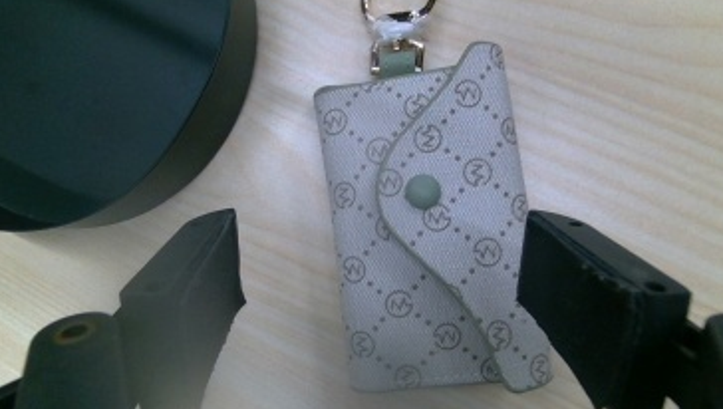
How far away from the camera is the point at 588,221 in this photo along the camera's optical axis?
0.503ft

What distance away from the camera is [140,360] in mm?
65

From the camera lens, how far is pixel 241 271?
16.1cm

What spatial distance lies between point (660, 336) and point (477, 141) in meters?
0.078

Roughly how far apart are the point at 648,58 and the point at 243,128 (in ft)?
0.480

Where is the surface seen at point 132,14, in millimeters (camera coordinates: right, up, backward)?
(-90, 74, -165)

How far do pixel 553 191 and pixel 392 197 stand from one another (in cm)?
6.3

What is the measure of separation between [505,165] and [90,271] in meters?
0.159

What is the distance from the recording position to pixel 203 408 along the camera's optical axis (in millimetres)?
161

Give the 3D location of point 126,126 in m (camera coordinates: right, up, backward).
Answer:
(-0.092, 0.031, -0.164)

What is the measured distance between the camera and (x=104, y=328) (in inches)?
2.38

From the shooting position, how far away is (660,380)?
6.7 centimetres

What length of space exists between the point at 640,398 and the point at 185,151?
13.6cm

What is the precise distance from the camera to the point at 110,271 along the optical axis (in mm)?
165

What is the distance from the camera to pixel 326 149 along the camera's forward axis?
143 millimetres

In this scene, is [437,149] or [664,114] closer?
[437,149]

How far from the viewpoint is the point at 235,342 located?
16.1cm

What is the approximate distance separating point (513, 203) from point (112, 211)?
0.130 metres

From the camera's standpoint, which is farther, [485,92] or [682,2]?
[682,2]

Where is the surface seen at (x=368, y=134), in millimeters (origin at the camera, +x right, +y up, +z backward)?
(2, 22, -138)

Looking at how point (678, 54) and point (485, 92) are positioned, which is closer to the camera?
point (485, 92)
